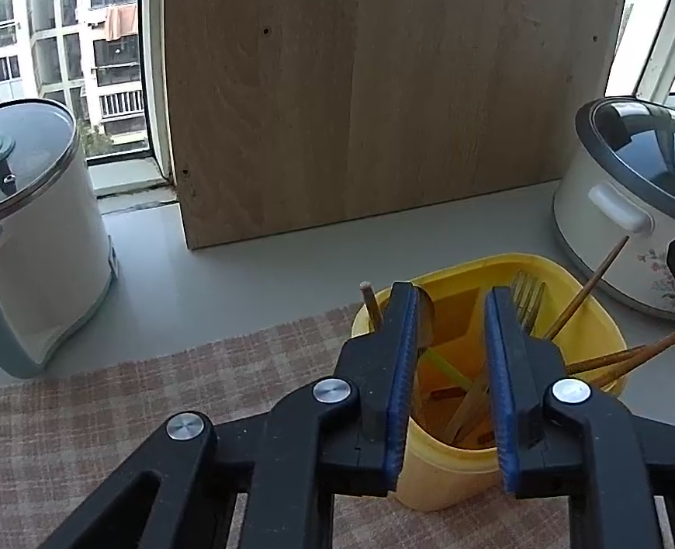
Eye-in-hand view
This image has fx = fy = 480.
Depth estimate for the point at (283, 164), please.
Approx. 448 mm.
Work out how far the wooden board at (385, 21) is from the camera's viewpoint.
Approx. 392 mm.
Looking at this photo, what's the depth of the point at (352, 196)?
Approx. 499 mm.
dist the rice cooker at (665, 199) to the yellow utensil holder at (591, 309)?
Approx. 167 mm.
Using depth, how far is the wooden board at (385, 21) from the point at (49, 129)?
Approx. 316 mm.
